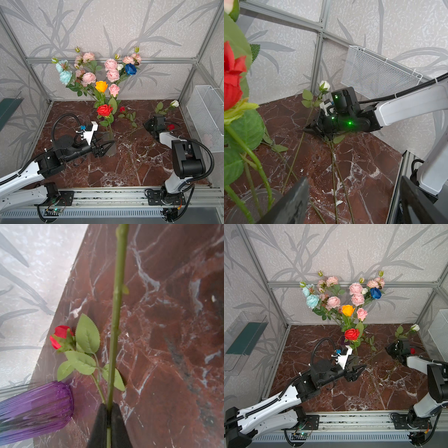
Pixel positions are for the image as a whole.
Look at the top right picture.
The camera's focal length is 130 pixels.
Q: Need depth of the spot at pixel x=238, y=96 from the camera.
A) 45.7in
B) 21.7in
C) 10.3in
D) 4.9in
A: D
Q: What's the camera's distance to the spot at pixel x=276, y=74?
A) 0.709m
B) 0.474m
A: A
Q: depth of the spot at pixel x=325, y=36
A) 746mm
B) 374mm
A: A
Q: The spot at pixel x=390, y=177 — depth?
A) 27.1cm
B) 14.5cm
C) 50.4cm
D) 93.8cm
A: C
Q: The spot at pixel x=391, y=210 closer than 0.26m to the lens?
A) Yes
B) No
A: B
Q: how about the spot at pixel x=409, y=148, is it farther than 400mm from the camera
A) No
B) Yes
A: B
